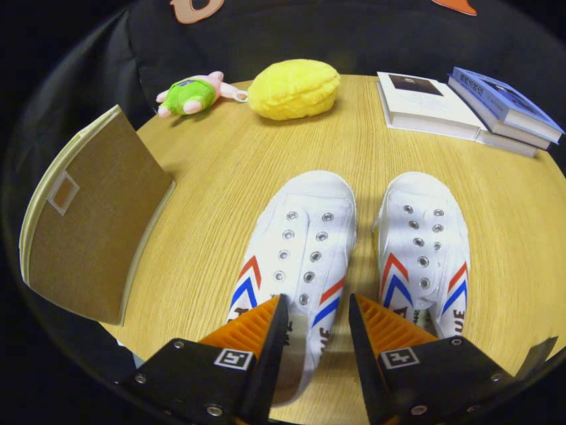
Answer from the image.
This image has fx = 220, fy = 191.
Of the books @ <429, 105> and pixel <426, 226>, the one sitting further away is the books @ <429, 105>.
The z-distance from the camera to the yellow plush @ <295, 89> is 27.7 centimetres.
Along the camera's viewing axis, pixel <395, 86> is 32.8 centimetres out.
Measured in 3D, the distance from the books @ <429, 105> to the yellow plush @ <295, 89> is 23.4 centimetres.
